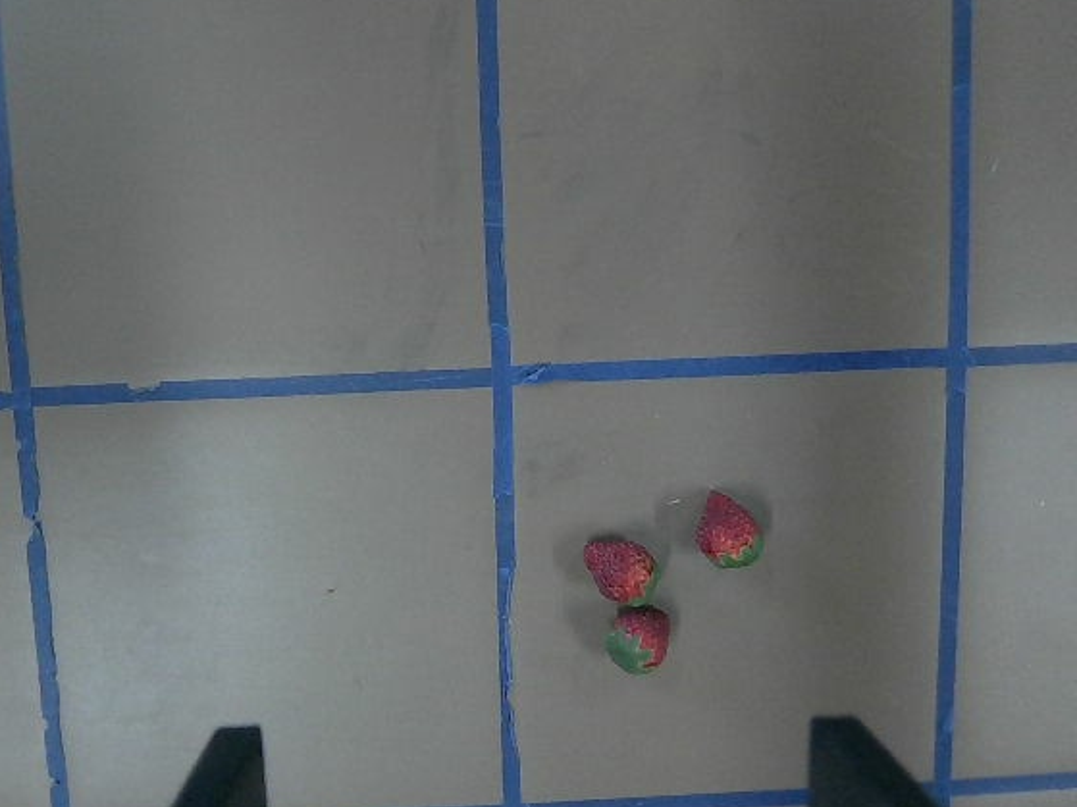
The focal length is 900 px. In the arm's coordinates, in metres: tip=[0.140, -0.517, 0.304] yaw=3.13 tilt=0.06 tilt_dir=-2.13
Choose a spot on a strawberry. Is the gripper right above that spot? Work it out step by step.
Strawberry: at (727, 532)
Going straight down, the gripper lands at: (476, 499)
Error right in the picture ≈ 0.123 m
Error up in the picture ≈ -0.017 m
Picture right, in the arm's axes = (cos(yaw), sin(yaw)) = (cos(3.13), sin(3.13)) = (-1.000, 0.012)
Picture up, in the arm's axes = (-sin(yaw), cos(yaw)) = (-0.012, -1.000)
Move = error right * picture right + error up * picture up = 0.123 * (-1.000, 0.012) + (-0.017) * (-0.012, -1.000) = (-0.123, 0.018) m
Target = tip + move = (0.140, -0.517) + (-0.123, 0.018) = (0.017, -0.499) m
Length of the move = sqrt((-0.123)^2 + 0.018^2) = 0.124 m
Lined up (within 0.02 m)? 0.124 >= 0.02, so no
